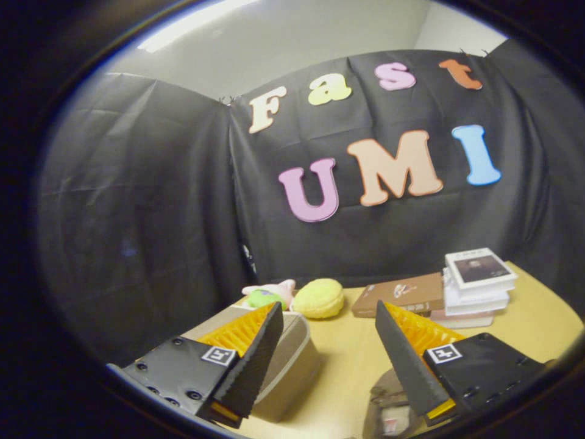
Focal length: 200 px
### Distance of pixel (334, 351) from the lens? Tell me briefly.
37.4 cm from the camera.

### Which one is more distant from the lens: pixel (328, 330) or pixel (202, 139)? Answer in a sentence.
That's pixel (202, 139).

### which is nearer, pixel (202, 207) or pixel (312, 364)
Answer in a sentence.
Pixel (312, 364) is closer to the camera.

